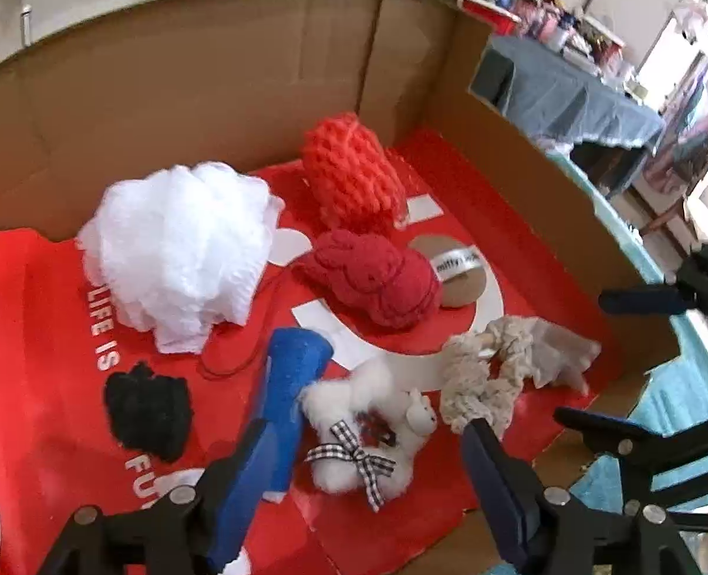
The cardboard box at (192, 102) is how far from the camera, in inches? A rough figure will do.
Roughly 7in from the viewpoint.

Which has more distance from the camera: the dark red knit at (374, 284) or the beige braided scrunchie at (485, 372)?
Looks like the dark red knit.

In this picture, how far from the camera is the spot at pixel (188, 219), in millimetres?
About 133mm.

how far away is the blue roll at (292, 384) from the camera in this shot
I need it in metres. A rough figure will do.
Estimated at 0.14m.

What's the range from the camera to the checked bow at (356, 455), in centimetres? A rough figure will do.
Roughly 13cm from the viewpoint.

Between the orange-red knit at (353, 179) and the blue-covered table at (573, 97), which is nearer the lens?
The orange-red knit is closer.

